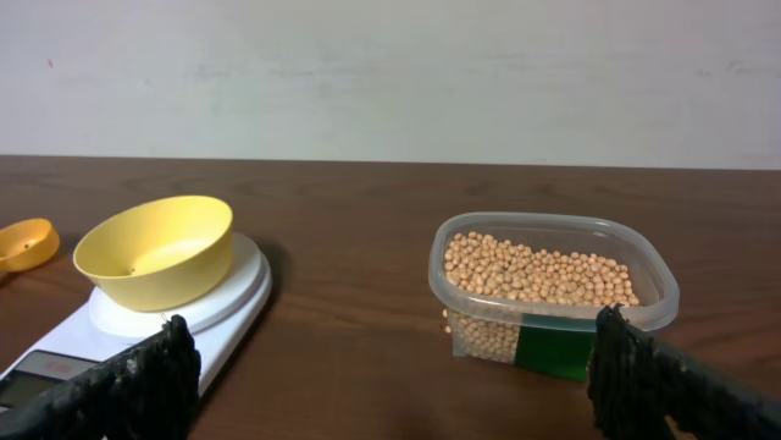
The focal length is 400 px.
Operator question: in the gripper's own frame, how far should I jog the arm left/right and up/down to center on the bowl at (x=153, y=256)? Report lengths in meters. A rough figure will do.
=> 0.21 meters left, 0.11 meters down.
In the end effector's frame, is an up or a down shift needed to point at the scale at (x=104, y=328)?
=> Down.
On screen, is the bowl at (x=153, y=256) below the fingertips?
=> No.
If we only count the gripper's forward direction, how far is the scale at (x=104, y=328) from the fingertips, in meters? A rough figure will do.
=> 0.17 meters.
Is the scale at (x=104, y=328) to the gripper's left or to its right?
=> Left.
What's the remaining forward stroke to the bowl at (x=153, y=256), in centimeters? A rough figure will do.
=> 23 centimeters.
